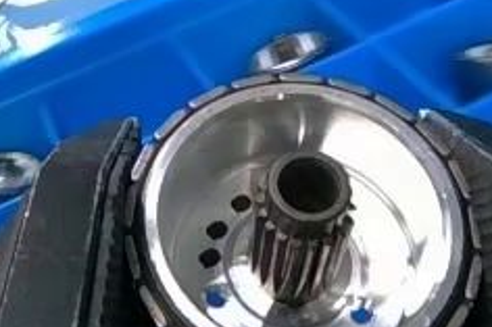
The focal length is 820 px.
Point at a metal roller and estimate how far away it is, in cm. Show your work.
Position in the image: (303, 255)
Edges: (144, 304), (463, 214)
Size in pixels = √((463 - 144)² + (304 - 214)²) = 331 px
Physical size ≈ 3.2 cm
Distance = focal length · physical size / size in pixels = 820 · 3.2 / 331 = 7.9 cm
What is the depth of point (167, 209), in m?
0.084
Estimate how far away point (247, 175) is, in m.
0.088
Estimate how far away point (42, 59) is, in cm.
26.4
